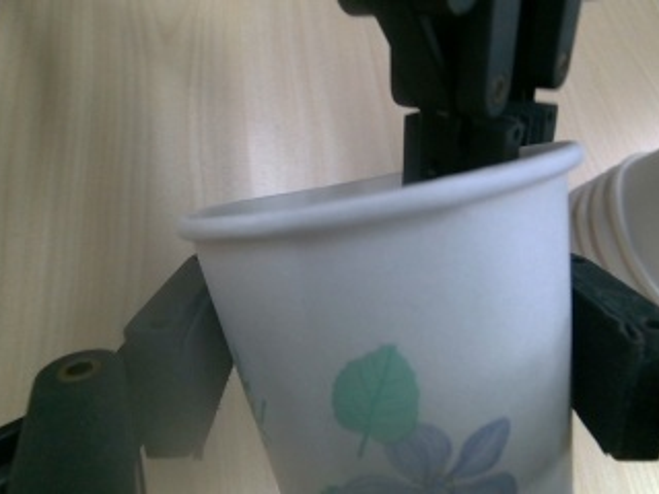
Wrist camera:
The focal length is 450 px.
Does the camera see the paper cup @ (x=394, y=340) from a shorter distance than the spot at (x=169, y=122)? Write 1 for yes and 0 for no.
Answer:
1
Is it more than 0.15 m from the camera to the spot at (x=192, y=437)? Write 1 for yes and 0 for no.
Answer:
0
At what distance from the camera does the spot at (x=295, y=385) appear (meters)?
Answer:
About 0.07 m.
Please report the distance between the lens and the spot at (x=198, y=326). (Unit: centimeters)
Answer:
About 8 cm.
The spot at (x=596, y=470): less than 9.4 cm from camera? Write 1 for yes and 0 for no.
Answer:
0
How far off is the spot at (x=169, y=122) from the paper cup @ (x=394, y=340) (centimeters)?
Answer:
About 19 cm.
